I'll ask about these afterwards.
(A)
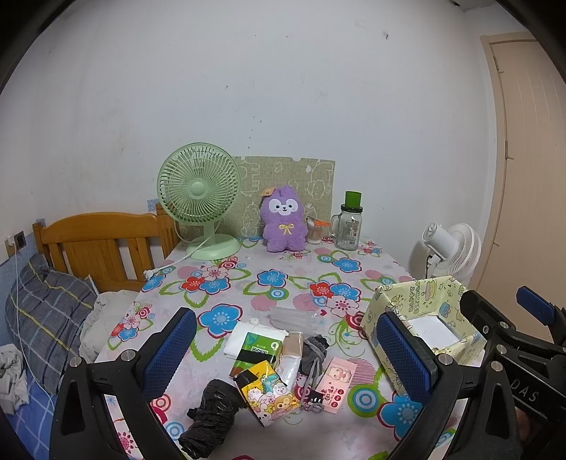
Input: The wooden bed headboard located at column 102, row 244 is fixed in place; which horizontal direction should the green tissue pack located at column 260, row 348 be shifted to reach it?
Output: left
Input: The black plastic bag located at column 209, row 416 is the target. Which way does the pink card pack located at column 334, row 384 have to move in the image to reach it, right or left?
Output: left
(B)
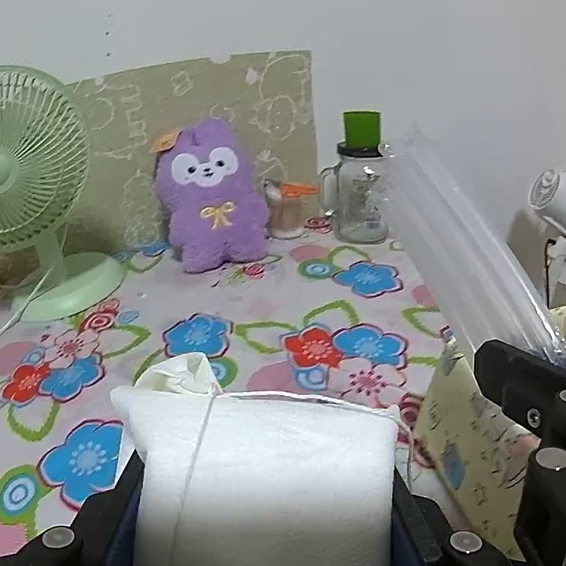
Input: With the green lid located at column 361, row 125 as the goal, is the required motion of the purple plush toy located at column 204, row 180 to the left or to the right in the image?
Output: right
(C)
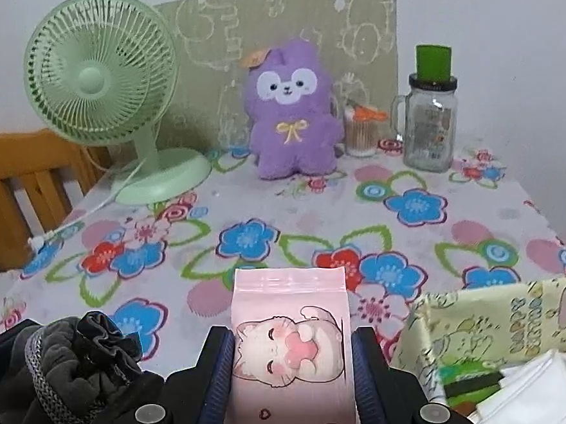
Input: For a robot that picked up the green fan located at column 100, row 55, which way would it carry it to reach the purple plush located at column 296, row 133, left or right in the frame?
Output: right
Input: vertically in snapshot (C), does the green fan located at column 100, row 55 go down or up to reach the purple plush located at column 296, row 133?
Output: down
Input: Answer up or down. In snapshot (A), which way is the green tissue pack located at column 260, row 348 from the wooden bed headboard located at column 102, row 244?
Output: down
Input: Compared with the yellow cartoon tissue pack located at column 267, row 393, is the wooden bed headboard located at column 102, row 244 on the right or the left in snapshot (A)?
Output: left
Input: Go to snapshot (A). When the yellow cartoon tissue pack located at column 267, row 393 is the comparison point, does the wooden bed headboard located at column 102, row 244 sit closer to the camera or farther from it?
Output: farther
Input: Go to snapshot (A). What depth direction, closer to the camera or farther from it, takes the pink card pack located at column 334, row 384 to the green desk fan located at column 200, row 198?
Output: farther
